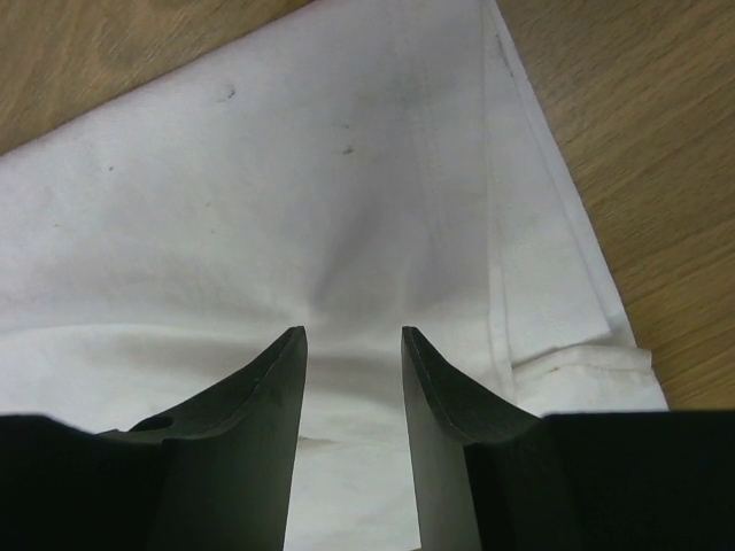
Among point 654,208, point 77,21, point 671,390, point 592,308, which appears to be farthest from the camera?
point 671,390

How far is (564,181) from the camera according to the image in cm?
14.3

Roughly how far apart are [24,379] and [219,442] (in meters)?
0.177

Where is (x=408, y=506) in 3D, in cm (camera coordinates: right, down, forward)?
(2.0, 12.1, 23.7)

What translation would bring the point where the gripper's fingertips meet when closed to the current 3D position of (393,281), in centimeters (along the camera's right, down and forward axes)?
(1.4, -1.8, 1.4)

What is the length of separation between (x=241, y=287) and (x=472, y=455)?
0.133 m

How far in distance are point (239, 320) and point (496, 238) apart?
0.099 metres

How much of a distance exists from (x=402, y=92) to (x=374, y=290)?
0.225 feet

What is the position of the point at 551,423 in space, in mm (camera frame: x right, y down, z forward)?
(14, 11, 34)

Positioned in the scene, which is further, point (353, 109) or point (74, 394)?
point (74, 394)

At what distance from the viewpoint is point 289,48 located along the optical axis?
0.403 feet

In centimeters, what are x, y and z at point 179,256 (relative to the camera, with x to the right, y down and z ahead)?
(-6.7, -0.7, 15.7)

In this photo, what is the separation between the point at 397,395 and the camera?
0.633 ft

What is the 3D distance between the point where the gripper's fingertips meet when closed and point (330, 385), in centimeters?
4.9

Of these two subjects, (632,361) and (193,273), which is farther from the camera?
(632,361)

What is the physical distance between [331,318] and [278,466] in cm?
7.4

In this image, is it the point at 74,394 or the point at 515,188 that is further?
the point at 74,394

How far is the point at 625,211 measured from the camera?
14.9 cm

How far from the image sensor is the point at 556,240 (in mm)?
154

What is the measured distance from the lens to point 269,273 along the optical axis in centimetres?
16.1

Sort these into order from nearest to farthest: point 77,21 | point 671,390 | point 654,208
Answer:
1. point 77,21
2. point 654,208
3. point 671,390

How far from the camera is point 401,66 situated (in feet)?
0.410

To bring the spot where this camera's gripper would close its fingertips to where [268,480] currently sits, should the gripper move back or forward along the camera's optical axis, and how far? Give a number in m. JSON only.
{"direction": "back", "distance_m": 0.056}

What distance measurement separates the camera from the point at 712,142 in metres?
0.136

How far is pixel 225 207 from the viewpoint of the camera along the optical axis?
0.484ft

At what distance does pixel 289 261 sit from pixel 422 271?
4.7cm

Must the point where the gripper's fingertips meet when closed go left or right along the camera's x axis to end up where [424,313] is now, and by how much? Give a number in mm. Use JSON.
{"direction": "right", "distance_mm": 26}
